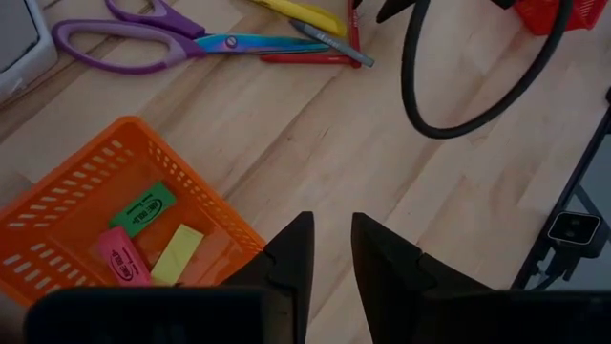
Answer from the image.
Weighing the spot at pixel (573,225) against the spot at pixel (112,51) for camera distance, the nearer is the spot at pixel (112,51).
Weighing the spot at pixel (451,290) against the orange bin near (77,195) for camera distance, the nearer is the spot at pixel (451,290).
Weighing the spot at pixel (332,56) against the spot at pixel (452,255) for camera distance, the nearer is the spot at pixel (332,56).
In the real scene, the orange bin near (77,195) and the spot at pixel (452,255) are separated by 36 centimetres, point to point.
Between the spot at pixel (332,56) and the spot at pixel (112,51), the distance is 18 centimetres.
